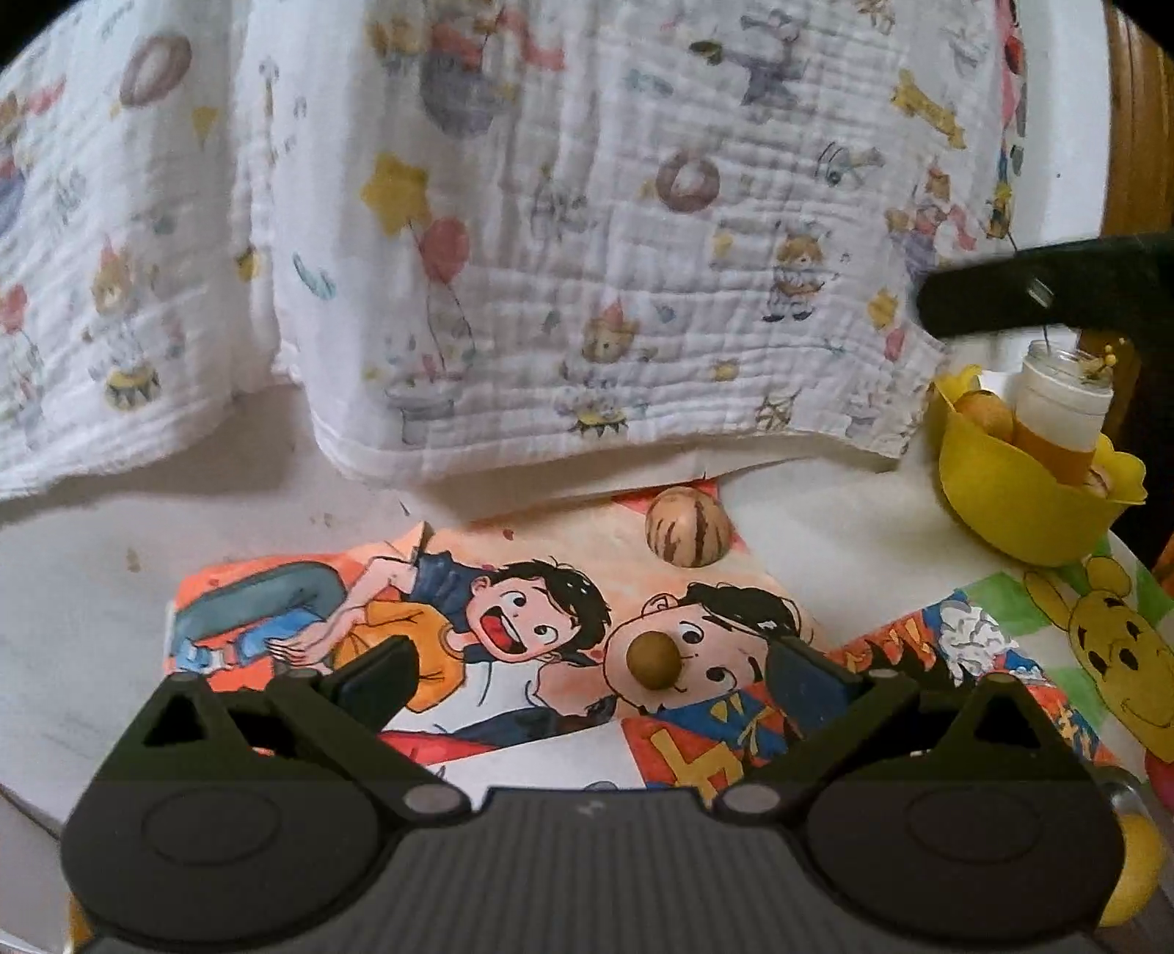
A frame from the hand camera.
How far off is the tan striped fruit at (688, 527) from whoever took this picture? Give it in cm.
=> 32 cm from the camera.
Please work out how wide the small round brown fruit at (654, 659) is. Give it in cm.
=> My estimate is 3 cm.
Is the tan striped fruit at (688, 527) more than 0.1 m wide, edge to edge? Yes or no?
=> No.
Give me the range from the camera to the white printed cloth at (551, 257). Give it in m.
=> Maybe 0.23 m.
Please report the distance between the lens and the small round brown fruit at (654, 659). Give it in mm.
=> About 255 mm from the camera.
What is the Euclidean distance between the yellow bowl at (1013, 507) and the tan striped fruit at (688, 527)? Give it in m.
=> 0.25 m
